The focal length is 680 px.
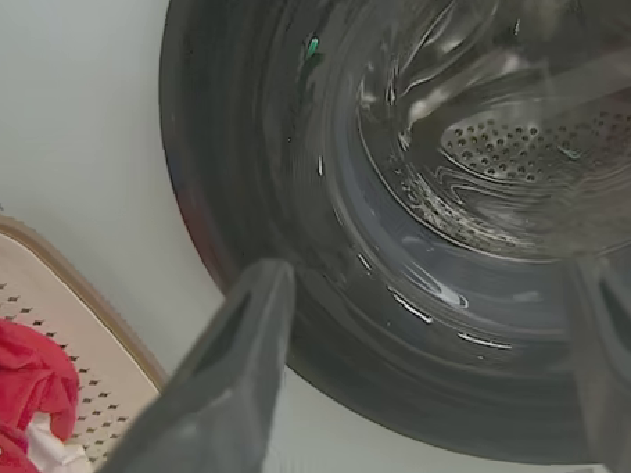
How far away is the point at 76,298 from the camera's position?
54.1 centimetres

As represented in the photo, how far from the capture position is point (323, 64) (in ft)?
1.48

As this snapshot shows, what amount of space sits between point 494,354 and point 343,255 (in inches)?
5.53

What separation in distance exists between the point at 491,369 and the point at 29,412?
0.34 meters

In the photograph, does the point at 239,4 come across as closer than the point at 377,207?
Yes

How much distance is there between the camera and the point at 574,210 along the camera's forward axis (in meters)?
0.49

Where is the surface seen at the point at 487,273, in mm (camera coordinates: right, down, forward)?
(137, 30, 532)

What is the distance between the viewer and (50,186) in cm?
57.5

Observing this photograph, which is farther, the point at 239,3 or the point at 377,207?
the point at 377,207

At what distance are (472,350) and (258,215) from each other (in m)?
0.19

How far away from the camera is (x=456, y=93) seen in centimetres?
47.6

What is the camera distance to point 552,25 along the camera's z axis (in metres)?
0.43

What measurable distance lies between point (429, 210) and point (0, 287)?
12.54 inches

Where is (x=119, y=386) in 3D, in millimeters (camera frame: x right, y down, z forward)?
(-151, 118, 578)

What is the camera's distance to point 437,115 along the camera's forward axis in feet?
1.61

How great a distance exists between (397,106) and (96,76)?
210 millimetres

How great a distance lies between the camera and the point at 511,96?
0.47 meters

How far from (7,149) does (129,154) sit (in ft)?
0.33

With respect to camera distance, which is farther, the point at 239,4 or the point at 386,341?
the point at 386,341

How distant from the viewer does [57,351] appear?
568 mm

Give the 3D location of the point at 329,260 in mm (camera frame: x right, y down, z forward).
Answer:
(10, 17, 504)
